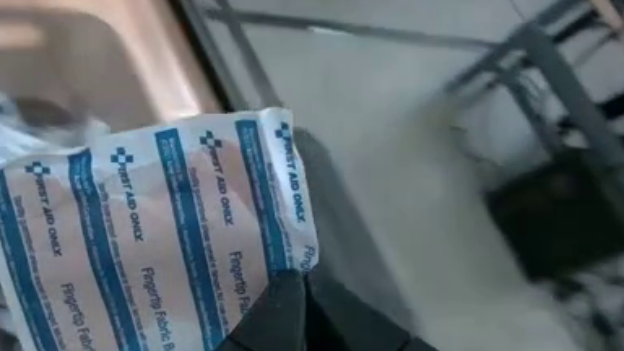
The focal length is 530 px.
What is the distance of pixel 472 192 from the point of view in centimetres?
274.0

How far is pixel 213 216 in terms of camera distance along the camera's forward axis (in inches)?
4.39

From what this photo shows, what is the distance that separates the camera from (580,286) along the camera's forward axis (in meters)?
2.679

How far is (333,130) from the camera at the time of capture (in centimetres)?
225.8

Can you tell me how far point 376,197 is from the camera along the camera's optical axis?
2207mm

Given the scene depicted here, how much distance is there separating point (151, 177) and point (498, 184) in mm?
2957

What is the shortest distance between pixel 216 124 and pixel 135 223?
1.09 inches

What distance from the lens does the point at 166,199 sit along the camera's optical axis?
111mm

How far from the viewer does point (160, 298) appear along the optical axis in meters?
0.113

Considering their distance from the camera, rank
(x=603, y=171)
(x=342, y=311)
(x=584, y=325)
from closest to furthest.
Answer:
(x=342, y=311)
(x=603, y=171)
(x=584, y=325)

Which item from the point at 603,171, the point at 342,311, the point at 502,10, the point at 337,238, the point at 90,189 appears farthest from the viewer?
the point at 502,10

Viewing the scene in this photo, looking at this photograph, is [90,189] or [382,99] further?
[382,99]

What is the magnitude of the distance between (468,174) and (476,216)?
10.35 inches

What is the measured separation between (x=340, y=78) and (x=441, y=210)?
0.761 metres

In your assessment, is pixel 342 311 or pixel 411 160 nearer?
pixel 342 311

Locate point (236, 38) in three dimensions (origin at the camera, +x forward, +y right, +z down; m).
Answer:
(2.192, -0.314, -0.563)

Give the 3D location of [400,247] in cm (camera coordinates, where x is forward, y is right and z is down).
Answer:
(213.5, 34.9, 29.0)

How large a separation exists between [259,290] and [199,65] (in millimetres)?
423

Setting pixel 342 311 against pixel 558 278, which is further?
pixel 558 278

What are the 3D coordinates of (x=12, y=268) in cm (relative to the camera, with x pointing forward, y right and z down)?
(11.0, -6.6, 2.1)

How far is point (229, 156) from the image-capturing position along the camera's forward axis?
111 mm

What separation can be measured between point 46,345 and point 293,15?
2.592m

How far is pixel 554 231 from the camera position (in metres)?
2.462
